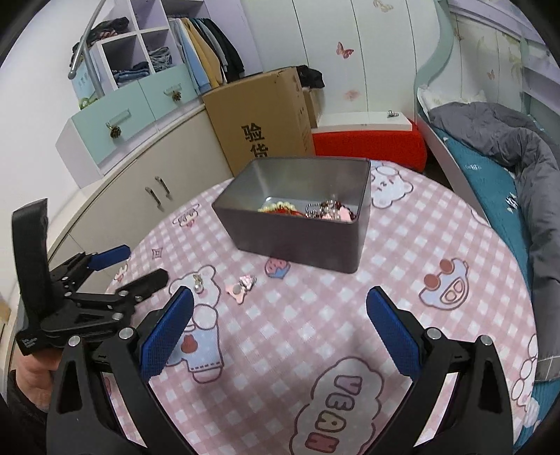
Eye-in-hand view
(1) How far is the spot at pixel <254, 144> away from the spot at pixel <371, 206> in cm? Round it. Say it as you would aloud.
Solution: Ninety-three centimetres
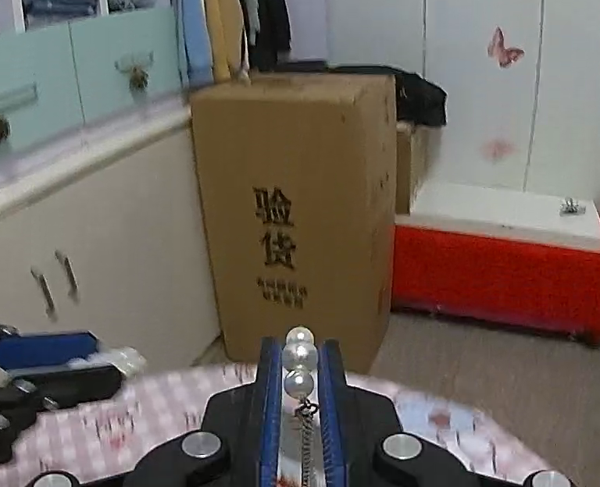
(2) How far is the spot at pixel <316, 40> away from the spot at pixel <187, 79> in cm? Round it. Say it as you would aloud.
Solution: Fifty-three centimetres
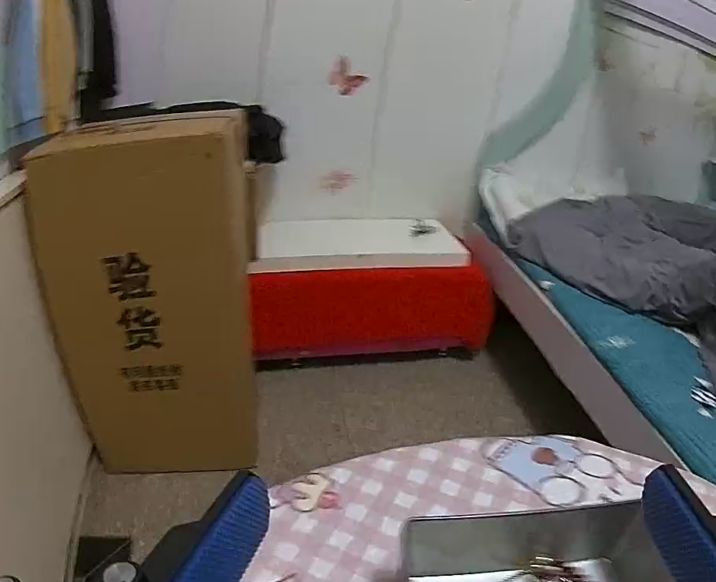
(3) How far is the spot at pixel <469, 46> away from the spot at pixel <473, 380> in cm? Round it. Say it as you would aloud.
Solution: One hundred eleven centimetres
